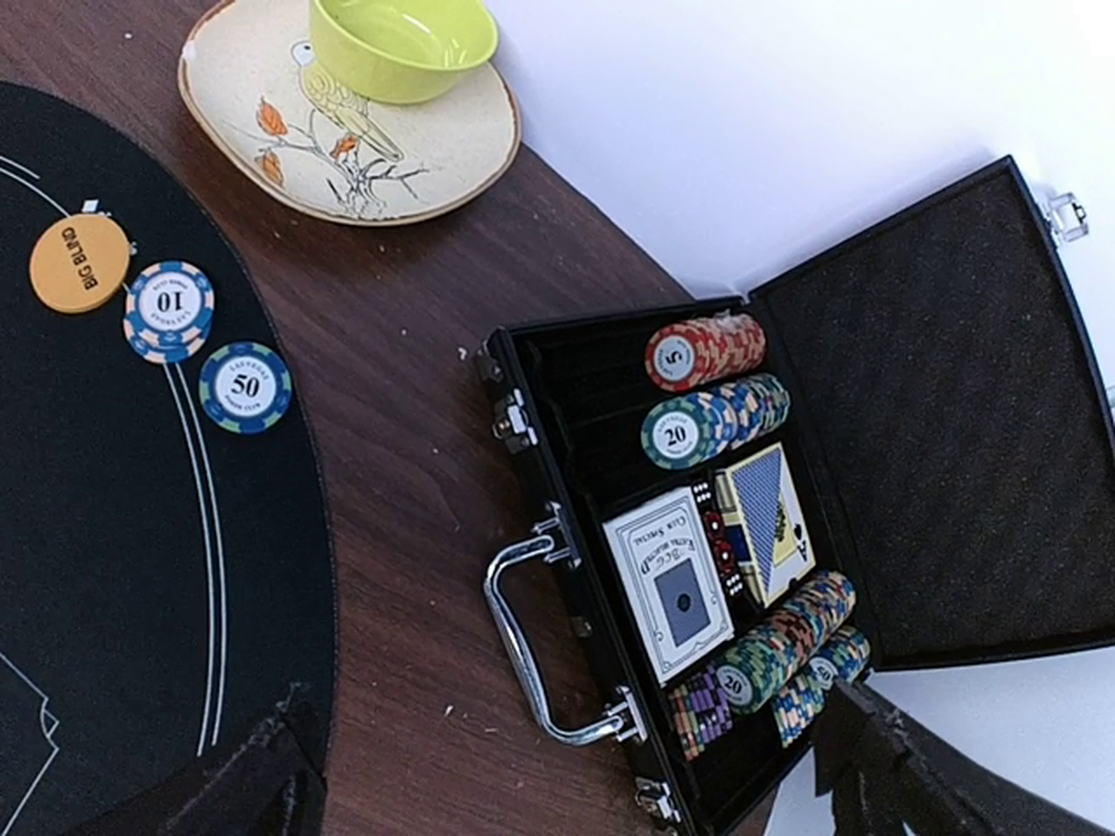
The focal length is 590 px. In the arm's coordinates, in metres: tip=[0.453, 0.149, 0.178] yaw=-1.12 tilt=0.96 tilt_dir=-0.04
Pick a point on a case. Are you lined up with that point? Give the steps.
Case: pixel (946, 436)
Spot straight below the gripper: (354, 675)
Error right in the picture ~ 0.304 m
Error up in the picture ~ 0.122 m
Picture right, in the arm's axes = (cos(yaw), sin(yaw)) = (cos(-1.12), sin(-1.12)) = (0.436, -0.900)
Picture up, in the arm's axes = (-sin(yaw), cos(yaw)) = (0.900, 0.436)
Move = error right * picture right + error up * picture up = 0.304 * (0.436, -0.900) + 0.122 * (0.900, 0.436) = (0.242, -0.220) m
New position = tip + move = (0.453, 0.149) + (0.242, -0.220) = (0.695, -0.071) m
Distance to move = sqrt(0.242**2 + (-0.220)**2) = 0.327 m
Lined up (within 0.02 m)? 0.327 >= 0.02, so no
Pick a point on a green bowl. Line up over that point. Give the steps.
Green bowl: pixel (420, 44)
Spot straight below the gripper: (354, 675)
Error right in the picture ~ -0.024 m (measured in the arm's xy plane; from this camera angle, the point appears right of the landing spot)
Error up in the picture ~ 0.346 m
Picture right, in the arm's axes = (cos(yaw), sin(yaw)) = (cos(-1.12), sin(-1.12)) = (0.436, -0.900)
Picture up, in the arm's axes = (-sin(yaw), cos(yaw)) = (0.900, 0.436)
Move = error right * picture right + error up * picture up = -0.024 * (0.436, -0.900) + 0.346 * (0.900, 0.436) = (0.301, 0.172) m
New position = tip + move = (0.453, 0.149) + (0.301, 0.172) = (0.754, 0.321) m
Distance to move = sqrt(0.301**2 + 0.172**2) = 0.347 m
Lined up already (within 0.02 m)? 0.347 >= 0.02, so no
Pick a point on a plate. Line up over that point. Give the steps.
Plate: pixel (345, 157)
Spot straight below the gripper: (354, 675)
Error right in the picture ~ -0.043 m
Error up in the picture ~ 0.247 m
Picture right, in the arm's axes = (cos(yaw), sin(yaw)) = (cos(-1.12), sin(-1.12)) = (0.436, -0.900)
Picture up, in the arm's axes = (-sin(yaw), cos(yaw)) = (0.900, 0.436)
Move = error right * picture right + error up * picture up = -0.043 * (0.436, -0.900) + 0.247 * (0.900, 0.436) = (0.204, 0.146) m
New position = tip + move = (0.453, 0.149) + (0.204, 0.146) = (0.657, 0.295) m
Distance to move = sqrt(0.204**2 + 0.146**2) = 0.251 m
Lined up already (within 0.02 m)? 0.251 >= 0.02, so no
